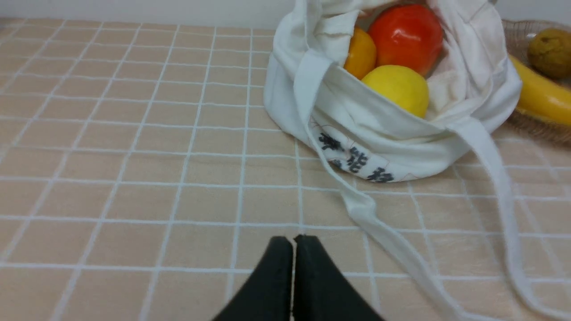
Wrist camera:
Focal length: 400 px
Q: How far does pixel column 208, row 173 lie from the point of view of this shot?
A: roughly 32.5 cm
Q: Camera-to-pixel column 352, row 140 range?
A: roughly 31.3 cm
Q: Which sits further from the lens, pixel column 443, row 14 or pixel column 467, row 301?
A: pixel column 443, row 14
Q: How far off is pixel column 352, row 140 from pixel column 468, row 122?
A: roughly 8.2 cm
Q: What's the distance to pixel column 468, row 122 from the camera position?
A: roughly 28.4 cm
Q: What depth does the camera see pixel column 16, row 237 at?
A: roughly 25.9 cm
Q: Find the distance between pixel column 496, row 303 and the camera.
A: roughly 27.1 cm
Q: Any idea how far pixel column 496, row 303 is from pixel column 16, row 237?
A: roughly 31.7 cm
